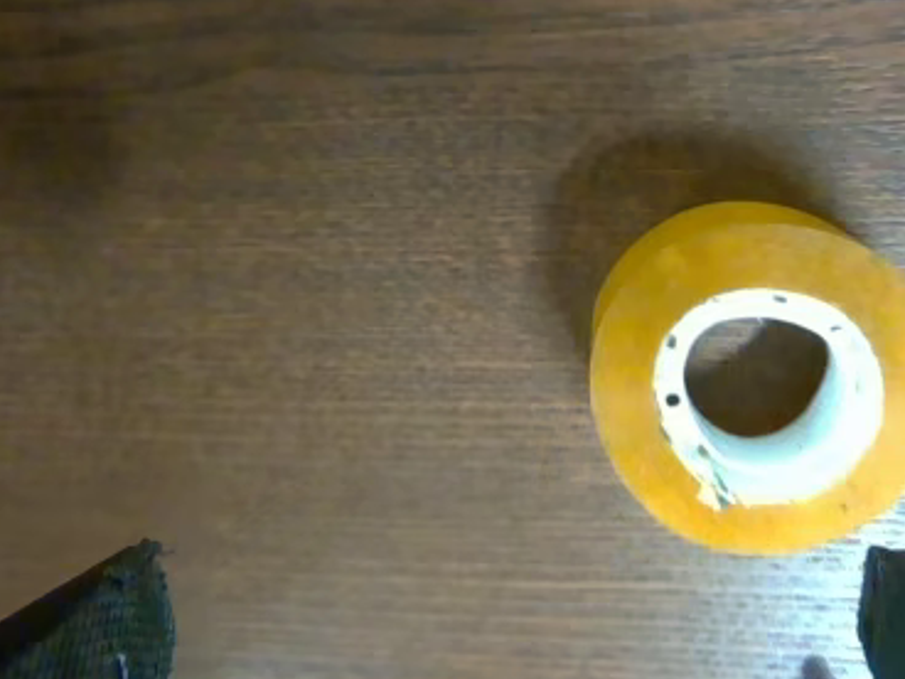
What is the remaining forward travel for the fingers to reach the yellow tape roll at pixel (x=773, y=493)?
0.033 m.

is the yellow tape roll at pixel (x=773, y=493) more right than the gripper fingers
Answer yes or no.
Yes.

